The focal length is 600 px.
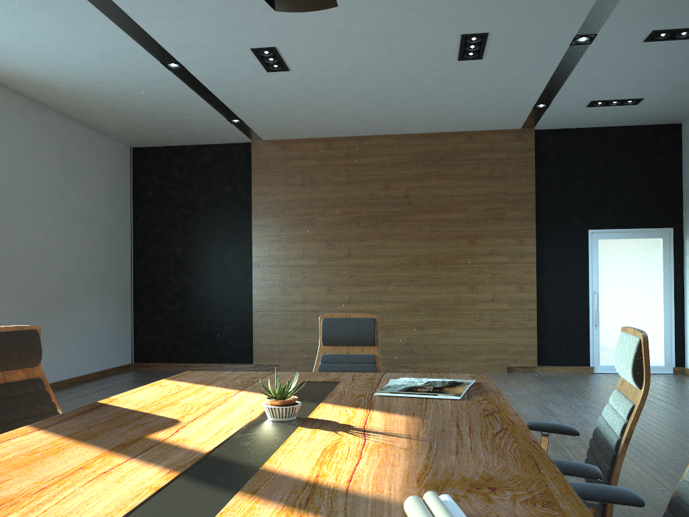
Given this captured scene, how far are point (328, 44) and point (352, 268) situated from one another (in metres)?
4.10

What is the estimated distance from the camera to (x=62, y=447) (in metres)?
1.84

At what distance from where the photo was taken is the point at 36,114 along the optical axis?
24.9ft

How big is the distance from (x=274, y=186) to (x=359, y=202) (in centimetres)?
141

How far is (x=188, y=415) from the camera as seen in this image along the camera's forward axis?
91.4 inches

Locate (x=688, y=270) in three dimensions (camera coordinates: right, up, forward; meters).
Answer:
(5.01, 0.22, 8.67)

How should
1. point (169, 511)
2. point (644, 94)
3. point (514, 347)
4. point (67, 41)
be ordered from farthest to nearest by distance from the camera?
point (514, 347), point (644, 94), point (67, 41), point (169, 511)

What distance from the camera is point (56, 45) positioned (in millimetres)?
5863

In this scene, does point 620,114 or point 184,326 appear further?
point 184,326

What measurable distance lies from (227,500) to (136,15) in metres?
5.07

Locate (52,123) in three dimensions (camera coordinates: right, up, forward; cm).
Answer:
(-388, 216, 793)

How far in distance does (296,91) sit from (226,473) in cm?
640

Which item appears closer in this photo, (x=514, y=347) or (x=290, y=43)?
(x=290, y=43)

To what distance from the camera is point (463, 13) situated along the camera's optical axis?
527 centimetres

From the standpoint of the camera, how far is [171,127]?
882 cm

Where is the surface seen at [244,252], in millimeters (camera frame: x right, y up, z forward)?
(-1633, 544, 9740)

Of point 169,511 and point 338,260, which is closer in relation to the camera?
point 169,511

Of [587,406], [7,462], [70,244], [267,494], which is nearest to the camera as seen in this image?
[267,494]

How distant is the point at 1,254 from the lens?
22.8ft

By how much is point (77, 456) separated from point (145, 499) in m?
0.49

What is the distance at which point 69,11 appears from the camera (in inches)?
203

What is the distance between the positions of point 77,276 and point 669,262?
340 inches

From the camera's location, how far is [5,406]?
2710 mm
